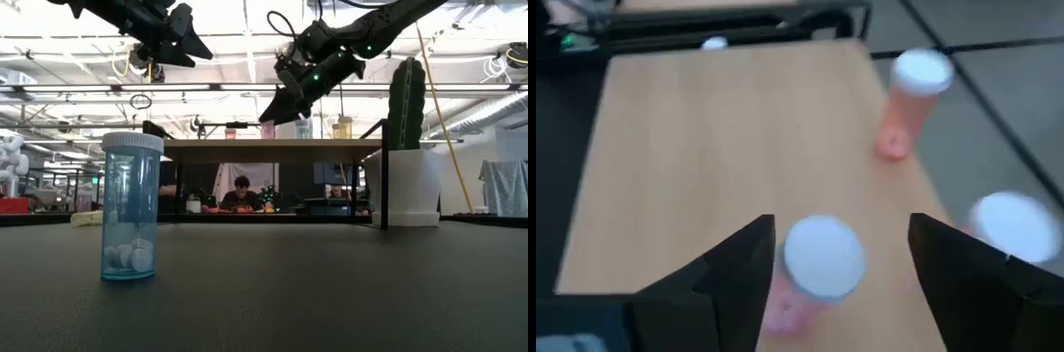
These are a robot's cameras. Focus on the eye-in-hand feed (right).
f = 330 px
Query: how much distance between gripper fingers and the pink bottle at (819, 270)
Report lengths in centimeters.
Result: It's 1.7 cm.
